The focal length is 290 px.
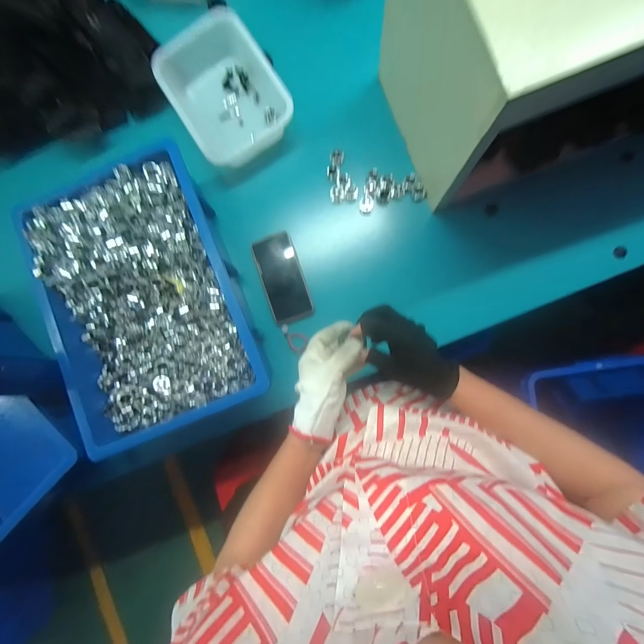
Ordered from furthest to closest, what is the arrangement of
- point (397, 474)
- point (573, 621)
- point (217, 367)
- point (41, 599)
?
1. point (41, 599)
2. point (217, 367)
3. point (397, 474)
4. point (573, 621)

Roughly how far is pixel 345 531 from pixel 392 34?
0.699 metres

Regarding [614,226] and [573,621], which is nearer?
[573,621]

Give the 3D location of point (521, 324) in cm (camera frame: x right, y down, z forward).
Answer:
(65.5, 0.9, 95.5)

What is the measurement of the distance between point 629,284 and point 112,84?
5.505 ft

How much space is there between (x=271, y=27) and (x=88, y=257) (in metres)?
0.656

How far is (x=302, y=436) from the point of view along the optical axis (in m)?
0.353

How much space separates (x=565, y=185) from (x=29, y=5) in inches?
39.71

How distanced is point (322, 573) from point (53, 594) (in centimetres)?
219.0

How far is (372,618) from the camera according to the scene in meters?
0.161

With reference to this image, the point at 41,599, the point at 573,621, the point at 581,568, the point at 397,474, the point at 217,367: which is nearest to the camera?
the point at 573,621

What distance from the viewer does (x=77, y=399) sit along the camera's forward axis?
483 millimetres

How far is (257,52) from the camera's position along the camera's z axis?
553 millimetres

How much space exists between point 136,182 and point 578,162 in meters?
0.791

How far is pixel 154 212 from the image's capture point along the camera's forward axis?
1.656 ft

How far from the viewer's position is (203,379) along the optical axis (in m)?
0.492

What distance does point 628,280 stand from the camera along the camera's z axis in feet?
3.550

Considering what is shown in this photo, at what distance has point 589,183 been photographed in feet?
1.762

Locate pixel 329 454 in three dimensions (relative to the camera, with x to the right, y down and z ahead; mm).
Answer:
(8, 158, 348)

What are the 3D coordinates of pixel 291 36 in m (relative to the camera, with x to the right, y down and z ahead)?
(-0.071, -0.670, 0.685)

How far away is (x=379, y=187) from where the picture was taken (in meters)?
0.558

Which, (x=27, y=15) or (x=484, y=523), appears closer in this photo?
(x=484, y=523)

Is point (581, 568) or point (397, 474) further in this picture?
point (397, 474)
